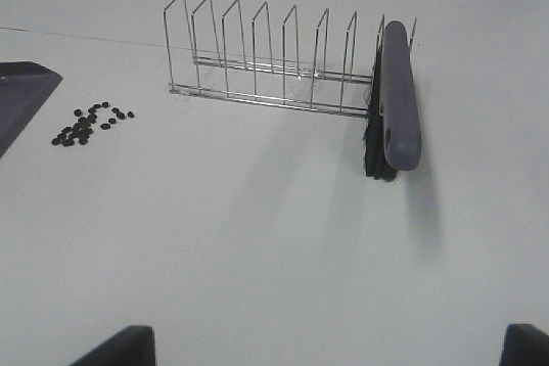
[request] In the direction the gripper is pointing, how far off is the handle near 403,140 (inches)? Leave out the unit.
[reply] 10.9
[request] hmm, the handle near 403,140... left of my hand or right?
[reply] right
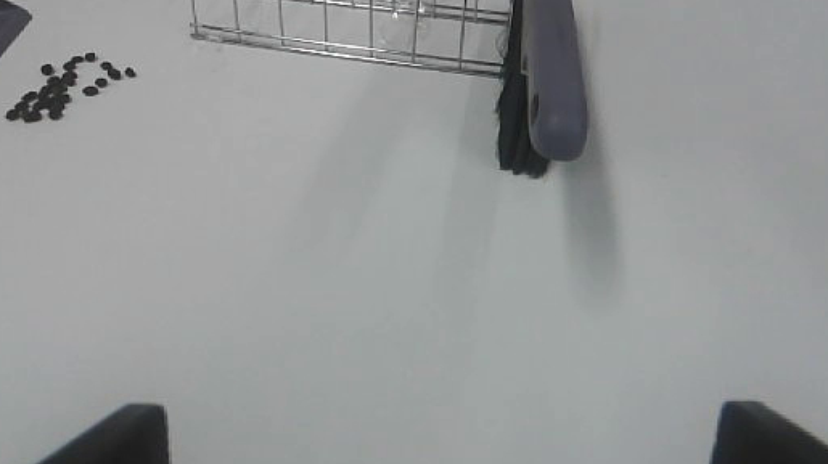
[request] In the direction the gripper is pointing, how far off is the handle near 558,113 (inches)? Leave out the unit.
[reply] 11.0
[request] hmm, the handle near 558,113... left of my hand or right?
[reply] right
